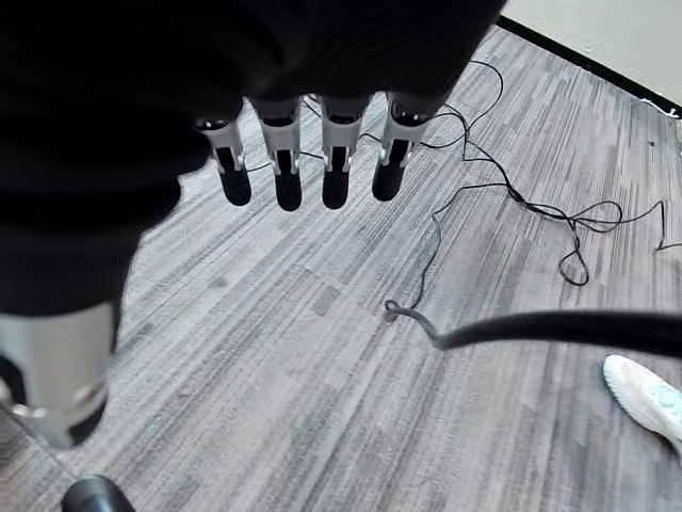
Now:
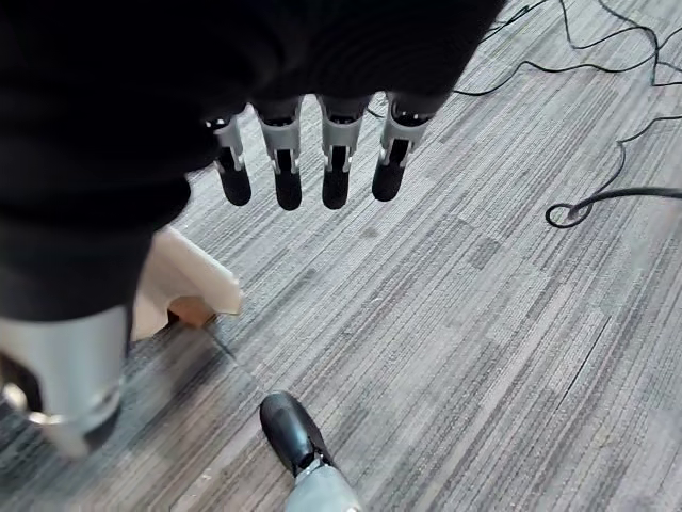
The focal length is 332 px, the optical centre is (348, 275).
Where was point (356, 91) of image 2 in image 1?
on the gripper
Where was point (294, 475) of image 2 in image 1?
out of view
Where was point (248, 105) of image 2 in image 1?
on the gripper
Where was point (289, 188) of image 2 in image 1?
on the gripper
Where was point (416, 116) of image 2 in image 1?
on the gripper
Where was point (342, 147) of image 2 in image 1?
on the gripper
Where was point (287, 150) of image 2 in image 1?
on the gripper
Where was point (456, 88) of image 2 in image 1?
on the gripper
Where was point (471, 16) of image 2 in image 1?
on the gripper
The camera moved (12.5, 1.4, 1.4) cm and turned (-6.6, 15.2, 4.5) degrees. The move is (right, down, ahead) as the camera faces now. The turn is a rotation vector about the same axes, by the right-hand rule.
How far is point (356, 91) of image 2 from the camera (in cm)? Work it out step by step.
In image 1: it moves with the camera, so can't triangulate
Depth by eye ≈ 8.1 cm
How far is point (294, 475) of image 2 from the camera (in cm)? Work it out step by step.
In image 1: out of view, so can't triangulate
Depth by eye ≈ 55.9 cm
